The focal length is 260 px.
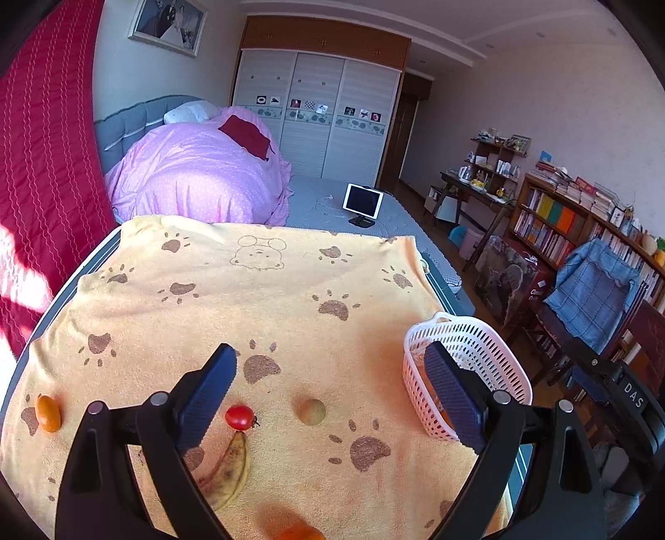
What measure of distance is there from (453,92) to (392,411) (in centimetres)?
477.7

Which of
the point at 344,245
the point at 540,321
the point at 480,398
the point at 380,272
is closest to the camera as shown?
the point at 480,398

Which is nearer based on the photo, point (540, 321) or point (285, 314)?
point (285, 314)

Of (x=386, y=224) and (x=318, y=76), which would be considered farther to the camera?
(x=318, y=76)

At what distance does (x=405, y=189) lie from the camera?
4.749 metres

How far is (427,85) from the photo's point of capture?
3964 mm

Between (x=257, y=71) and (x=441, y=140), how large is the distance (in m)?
3.123

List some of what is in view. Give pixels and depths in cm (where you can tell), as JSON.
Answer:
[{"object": "yellow paw-print towel", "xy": [266, 299], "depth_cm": 37.3}, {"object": "spotted banana", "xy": [231, 472], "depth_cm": 16.1}, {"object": "red cherry tomato", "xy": [239, 416], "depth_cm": 21.1}, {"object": "small orange oval fruit", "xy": [48, 412]}, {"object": "pale green round fruit", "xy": [312, 411], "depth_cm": 23.5}]

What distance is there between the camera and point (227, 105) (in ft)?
9.562

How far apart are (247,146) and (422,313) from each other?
1681 millimetres

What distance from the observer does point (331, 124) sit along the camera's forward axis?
3.264 metres

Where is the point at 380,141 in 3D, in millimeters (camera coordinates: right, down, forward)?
(757, -1976, 3412)

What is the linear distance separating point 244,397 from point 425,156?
191.01 inches

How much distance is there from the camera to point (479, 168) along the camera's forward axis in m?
2.528

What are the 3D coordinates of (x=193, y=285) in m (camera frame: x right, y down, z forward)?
(-0.216, 0.017, 0.363)

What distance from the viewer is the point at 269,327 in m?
0.337

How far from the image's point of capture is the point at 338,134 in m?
3.348

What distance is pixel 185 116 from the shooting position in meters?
1.382
